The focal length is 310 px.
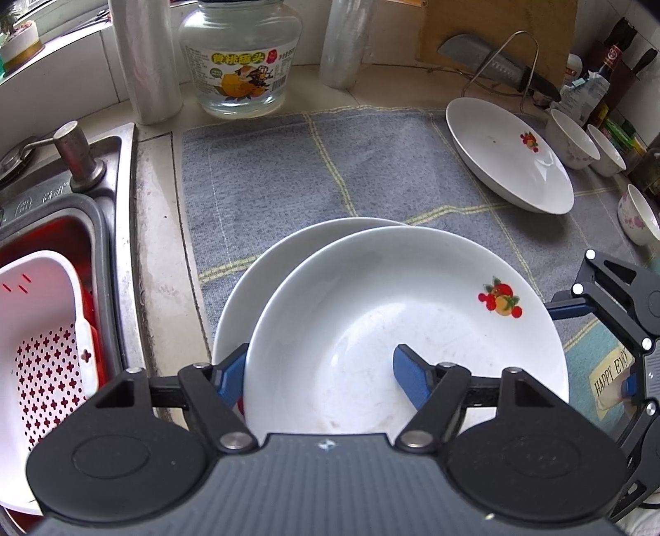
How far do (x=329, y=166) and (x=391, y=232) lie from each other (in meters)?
0.119

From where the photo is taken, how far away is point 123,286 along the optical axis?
6.92 inches

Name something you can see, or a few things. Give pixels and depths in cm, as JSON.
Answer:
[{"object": "stacked plates", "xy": [406, 313], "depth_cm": 16.9}]

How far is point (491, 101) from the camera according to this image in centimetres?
37.6

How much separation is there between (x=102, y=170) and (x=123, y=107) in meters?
0.108

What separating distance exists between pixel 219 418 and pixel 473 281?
155mm

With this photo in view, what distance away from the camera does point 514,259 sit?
0.805 ft

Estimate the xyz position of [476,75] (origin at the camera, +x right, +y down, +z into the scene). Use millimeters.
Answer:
(202, -273, 314)

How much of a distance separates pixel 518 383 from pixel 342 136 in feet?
0.855

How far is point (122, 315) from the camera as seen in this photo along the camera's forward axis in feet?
0.553

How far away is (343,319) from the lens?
16.1 centimetres

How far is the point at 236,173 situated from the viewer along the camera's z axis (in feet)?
0.768

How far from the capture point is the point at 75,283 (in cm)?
16.2

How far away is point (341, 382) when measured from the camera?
0.495 ft

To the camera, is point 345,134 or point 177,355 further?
point 345,134

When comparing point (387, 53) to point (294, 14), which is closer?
point (294, 14)

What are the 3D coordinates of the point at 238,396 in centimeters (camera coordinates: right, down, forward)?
(-3.5, 4.7, 11.2)

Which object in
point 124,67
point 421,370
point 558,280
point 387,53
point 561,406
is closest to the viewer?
point 561,406
